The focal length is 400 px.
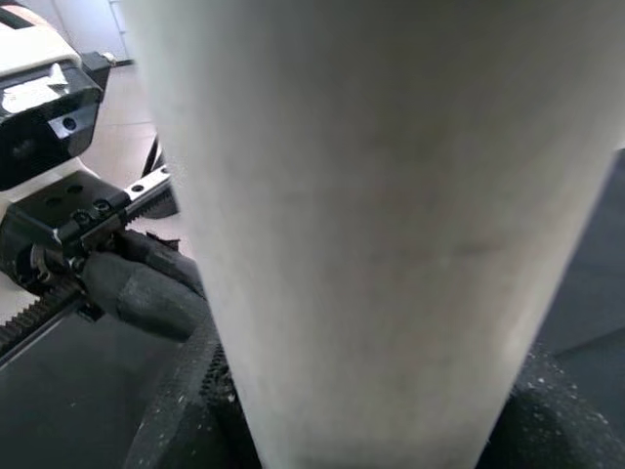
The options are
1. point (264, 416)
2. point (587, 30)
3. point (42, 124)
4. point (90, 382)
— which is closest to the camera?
point (587, 30)

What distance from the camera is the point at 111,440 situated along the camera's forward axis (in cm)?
21.9

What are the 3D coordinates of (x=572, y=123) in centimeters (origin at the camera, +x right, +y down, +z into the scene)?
(2.6, -1.1, 3.9)

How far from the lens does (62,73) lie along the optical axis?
14.0cm

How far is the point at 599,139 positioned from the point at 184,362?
64mm

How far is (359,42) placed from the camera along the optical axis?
1.36 inches

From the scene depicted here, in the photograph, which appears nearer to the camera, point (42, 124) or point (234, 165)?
point (234, 165)

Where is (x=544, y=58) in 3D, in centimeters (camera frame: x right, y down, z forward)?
(2.1, -1.6, 3.5)

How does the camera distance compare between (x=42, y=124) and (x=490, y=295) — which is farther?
(x=42, y=124)

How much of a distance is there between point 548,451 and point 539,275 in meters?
0.03

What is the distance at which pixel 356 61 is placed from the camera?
35 millimetres

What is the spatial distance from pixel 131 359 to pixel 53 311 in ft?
0.30

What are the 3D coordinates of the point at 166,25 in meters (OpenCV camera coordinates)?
(-0.013, -0.020, 0.038)

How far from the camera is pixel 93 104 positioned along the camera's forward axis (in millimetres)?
153

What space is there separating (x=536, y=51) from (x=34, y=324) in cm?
20.6

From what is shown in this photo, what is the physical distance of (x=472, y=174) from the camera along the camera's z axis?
0.131ft

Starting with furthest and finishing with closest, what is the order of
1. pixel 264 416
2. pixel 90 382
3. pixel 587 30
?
pixel 90 382, pixel 264 416, pixel 587 30

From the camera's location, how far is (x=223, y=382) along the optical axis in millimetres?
62

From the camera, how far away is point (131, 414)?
0.23 m

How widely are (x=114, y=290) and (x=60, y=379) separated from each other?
12.7 centimetres

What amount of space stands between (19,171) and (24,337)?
0.239 ft

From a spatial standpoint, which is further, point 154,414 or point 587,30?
point 154,414

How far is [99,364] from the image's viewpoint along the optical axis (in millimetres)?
252
